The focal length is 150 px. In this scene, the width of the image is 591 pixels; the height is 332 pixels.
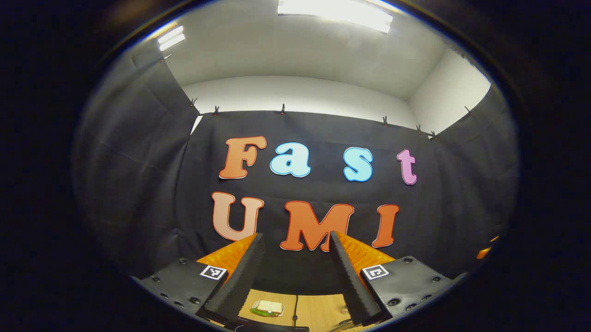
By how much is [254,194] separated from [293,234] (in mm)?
326

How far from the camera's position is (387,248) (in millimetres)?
616

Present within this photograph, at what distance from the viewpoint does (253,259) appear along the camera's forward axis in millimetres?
101

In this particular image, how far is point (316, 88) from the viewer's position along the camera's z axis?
1760 millimetres

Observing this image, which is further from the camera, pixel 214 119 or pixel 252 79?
pixel 252 79

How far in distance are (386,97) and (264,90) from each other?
195.7cm

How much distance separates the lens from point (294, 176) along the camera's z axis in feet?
2.661

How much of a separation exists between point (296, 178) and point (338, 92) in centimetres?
171.0

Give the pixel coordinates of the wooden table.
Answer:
[318,311]

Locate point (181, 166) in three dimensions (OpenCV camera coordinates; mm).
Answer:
(-795, -18, 811)

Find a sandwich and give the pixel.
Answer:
(266, 307)

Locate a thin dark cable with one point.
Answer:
(295, 315)

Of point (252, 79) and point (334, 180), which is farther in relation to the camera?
point (252, 79)

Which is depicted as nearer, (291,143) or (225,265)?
(225,265)

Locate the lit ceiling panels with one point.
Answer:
(334, 11)

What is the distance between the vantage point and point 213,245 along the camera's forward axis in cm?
68.7

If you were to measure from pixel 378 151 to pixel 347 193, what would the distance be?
0.376 metres

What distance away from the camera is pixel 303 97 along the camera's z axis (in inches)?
65.99

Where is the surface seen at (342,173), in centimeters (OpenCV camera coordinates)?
(26.7, 3.3, 79.5)

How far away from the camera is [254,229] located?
2.339 feet

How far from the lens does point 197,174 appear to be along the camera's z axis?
0.834 meters
